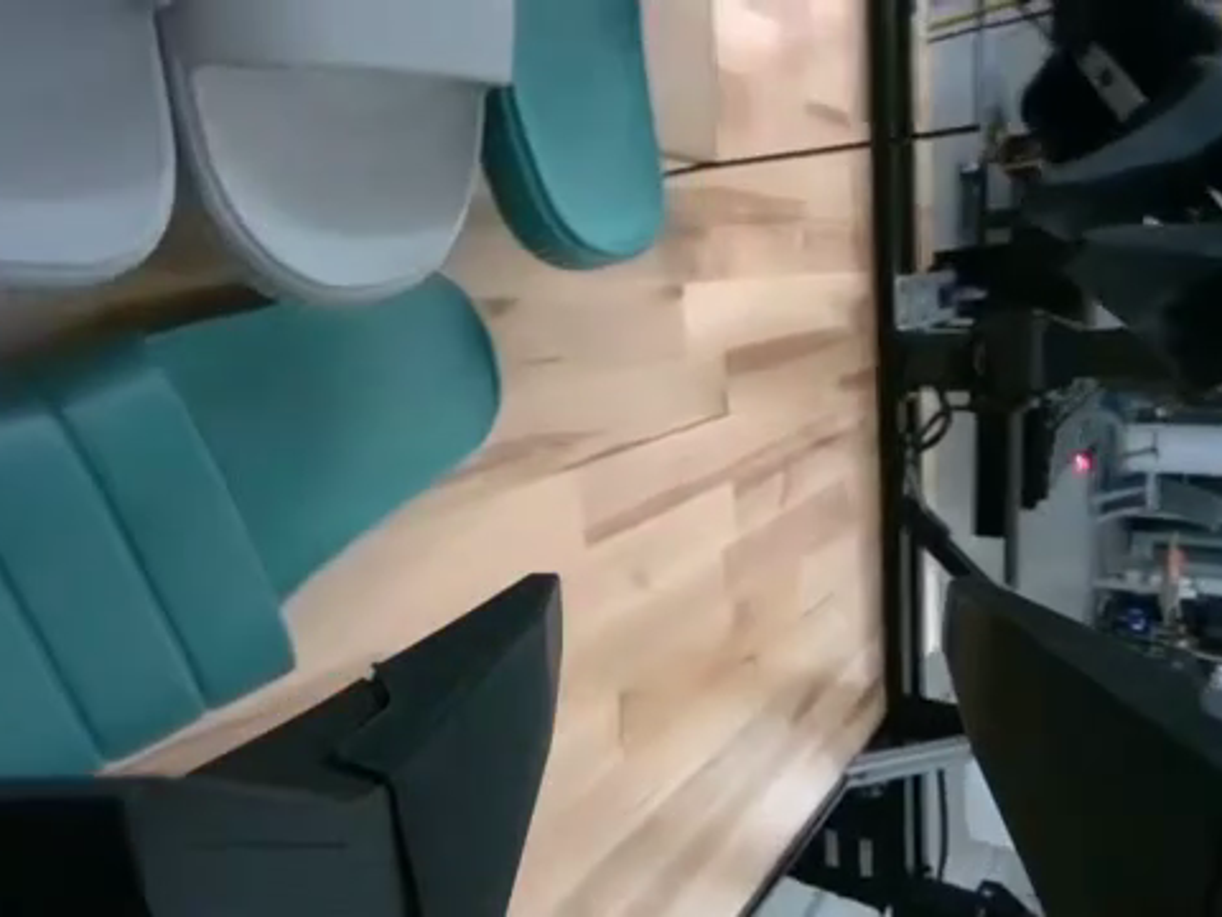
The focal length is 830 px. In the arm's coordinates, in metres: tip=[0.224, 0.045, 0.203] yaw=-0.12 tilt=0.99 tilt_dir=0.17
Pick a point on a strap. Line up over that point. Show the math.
Strap: pixel (80, 551)
Going straight down, the gripper lands at: (172, 504)
Error right in the image: about -0.018 m
Error up in the image: about -0.009 m
Image right, in the arm's axes = (cos(yaw), sin(yaw)) = (cos(-0.12), sin(-0.12)) = (0.993, -0.120)
Image up, in the arm's axes = (-sin(yaw), cos(yaw)) = (0.120, 0.993)
Move = error right * image right + error up * image up = -0.018 * (0.993, -0.120) + (-0.009) * (0.120, 0.993) = (-0.019, -0.007) m
New position = tip + move = (0.224, 0.045) + (-0.019, -0.007) = (0.205, 0.038) m
Length of the move = sqrt((-0.019)^2 + (-0.007)^2) = 0.02025 m
Lined up before moving (within 0.02 m)? 0.02025 >= 0.02, so no
